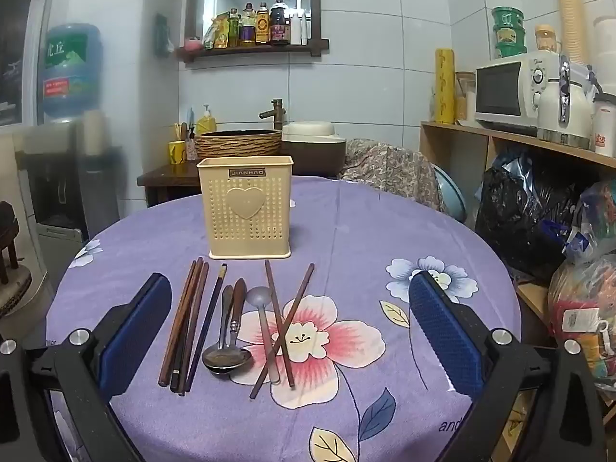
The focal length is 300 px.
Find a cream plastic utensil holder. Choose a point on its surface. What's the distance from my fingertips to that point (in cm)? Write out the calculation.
Where the fingertips would meet: pixel (292, 272), depth ≈ 12.9 cm
Cream plastic utensil holder: pixel (244, 193), depth ≈ 43.3 cm
Forward = object depth - fingertip depth = 43.3 - 12.9 = 30.4 cm
Right of the fingertips ≈ -6.7 cm
Down from the fingertips ≈ -3.2 cm
Straight-line distance = sqrt(forward^2 + right^2 + down^2) = sqrt(30.4^2 + (-6.7)^2 + (-3.2)^2) = 31.3 cm
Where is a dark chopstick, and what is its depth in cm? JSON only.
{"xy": [268, 271], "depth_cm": 42.6}
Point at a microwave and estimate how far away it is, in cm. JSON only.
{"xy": [509, 84], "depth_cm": 76.0}
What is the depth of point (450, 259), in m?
0.432
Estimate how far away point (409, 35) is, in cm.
130.4
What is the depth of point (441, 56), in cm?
113.7
